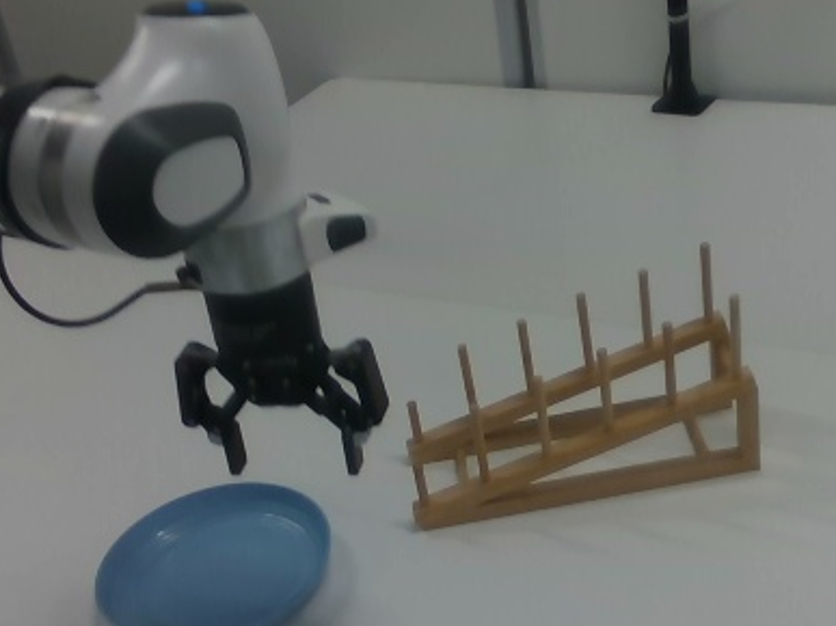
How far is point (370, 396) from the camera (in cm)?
92.8
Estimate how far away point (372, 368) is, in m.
0.938
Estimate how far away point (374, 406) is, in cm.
93.3
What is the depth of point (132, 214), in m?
0.748
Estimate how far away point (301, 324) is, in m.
0.901
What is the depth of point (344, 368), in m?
0.929
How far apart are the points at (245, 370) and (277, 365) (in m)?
0.025
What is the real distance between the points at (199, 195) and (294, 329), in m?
0.149
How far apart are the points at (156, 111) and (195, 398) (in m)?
0.260
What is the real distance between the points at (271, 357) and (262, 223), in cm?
10.0
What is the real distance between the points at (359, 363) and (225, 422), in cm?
12.0
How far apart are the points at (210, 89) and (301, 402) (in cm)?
24.8
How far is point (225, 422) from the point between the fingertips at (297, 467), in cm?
6.5
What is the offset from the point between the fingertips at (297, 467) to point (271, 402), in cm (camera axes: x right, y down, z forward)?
-1.3, -5.0, -4.1
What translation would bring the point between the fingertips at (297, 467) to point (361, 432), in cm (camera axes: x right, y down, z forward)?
5.2, -2.7, -3.0
